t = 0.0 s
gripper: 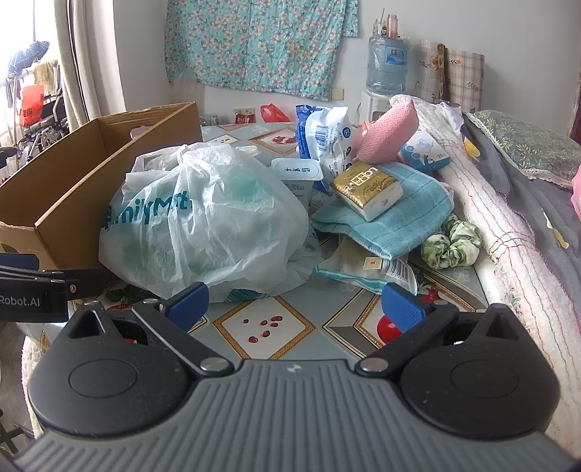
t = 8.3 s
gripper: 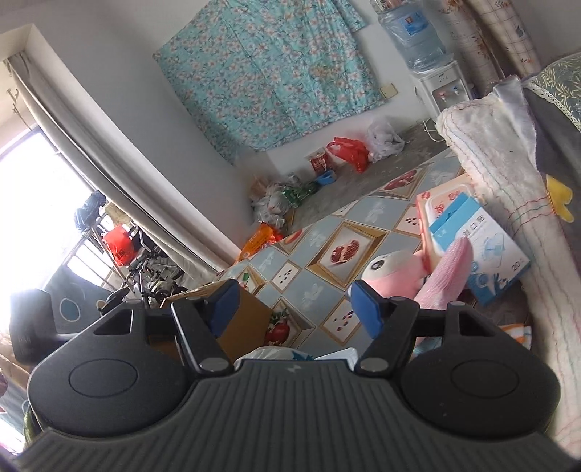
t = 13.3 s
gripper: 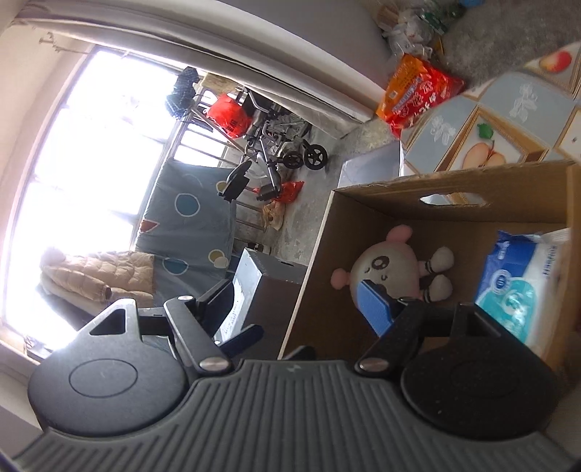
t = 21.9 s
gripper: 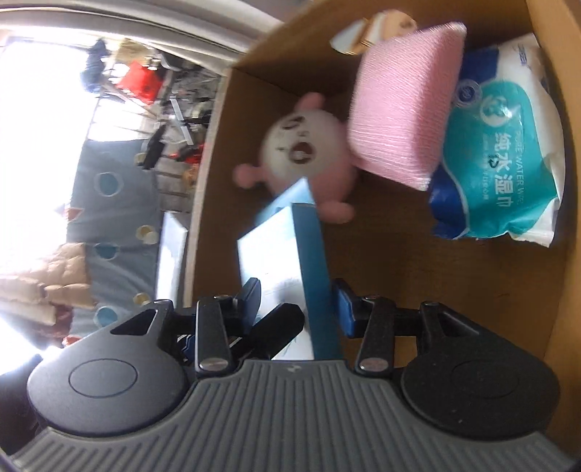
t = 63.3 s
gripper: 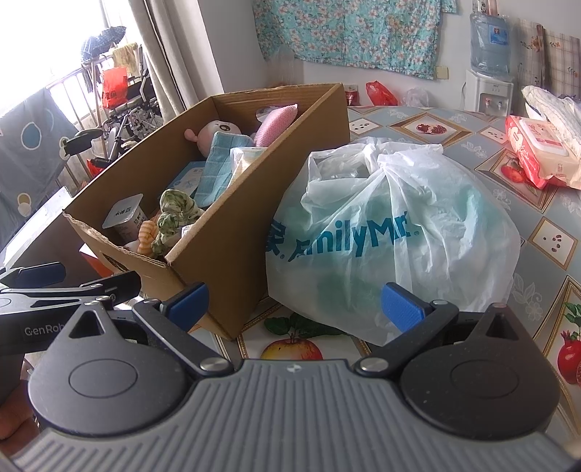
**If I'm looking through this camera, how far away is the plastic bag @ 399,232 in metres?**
0.180 m.

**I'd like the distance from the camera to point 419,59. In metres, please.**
1.472 m.

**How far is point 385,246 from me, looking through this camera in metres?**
0.179 m.

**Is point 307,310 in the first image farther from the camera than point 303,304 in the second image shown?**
Nope.

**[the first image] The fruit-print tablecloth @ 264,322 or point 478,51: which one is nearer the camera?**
The fruit-print tablecloth @ 264,322.

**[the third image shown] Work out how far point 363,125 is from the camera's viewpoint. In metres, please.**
1.587 m.

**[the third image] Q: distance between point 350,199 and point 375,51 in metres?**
1.413 m.

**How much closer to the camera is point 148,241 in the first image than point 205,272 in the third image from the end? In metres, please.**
2.106 m.

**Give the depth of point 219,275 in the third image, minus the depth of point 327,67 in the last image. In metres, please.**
0.621 m.

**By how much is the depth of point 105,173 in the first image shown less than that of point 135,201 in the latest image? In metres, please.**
0.092 m.

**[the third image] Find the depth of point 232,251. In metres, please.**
2.495 m.

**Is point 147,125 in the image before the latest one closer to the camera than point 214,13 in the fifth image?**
Nope.

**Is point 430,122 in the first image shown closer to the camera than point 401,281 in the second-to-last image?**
Nope.

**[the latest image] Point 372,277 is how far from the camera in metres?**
0.181 m.

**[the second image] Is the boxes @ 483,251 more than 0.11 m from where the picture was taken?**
Yep.

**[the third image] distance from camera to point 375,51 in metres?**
1.314 m.

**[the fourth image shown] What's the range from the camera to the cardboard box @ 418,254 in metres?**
0.190 m.

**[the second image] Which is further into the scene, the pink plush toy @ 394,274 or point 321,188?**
Point 321,188.

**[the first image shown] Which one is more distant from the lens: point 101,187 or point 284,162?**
Point 284,162.

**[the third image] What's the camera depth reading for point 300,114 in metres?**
1.676 m.

